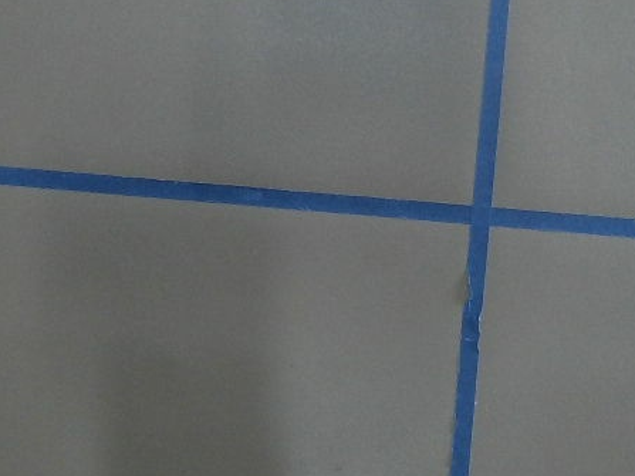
What's the z-distance of the spot at pixel (34,321) from the camera?
A. 35.0 cm B. 149.4 cm C. 17.0 cm D. 72.3 cm
Answer:
A. 35.0 cm
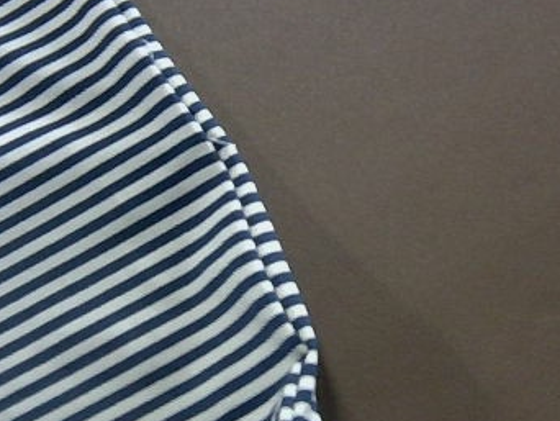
What's the z-distance of the spot at pixel (297,308) from the camera?
A. 19.3 cm B. 48.1 cm C. 30.5 cm
Answer:
A. 19.3 cm
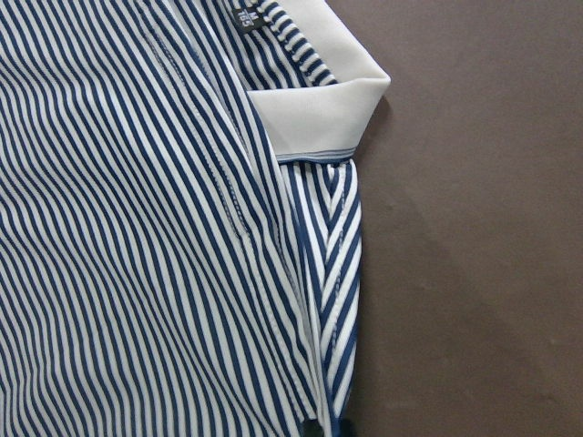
What's the z-distance of the spot at pixel (446,304) from the camera?
A. 28.6 cm B. 12.6 cm C. 18.9 cm D. 8.3 cm
Answer:
C. 18.9 cm
